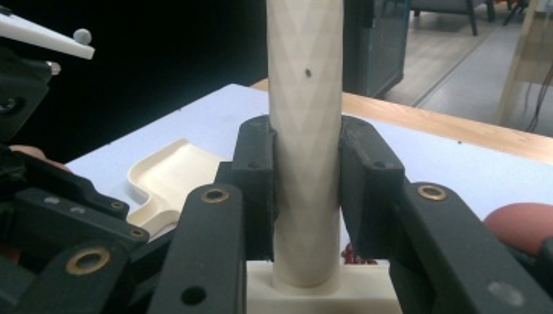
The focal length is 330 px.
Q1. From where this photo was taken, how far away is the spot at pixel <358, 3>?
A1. 53.8 inches

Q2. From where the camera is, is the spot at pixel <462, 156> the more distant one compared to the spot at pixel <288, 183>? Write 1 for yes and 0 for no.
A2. 1

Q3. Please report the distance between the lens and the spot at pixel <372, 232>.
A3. 3.2 inches

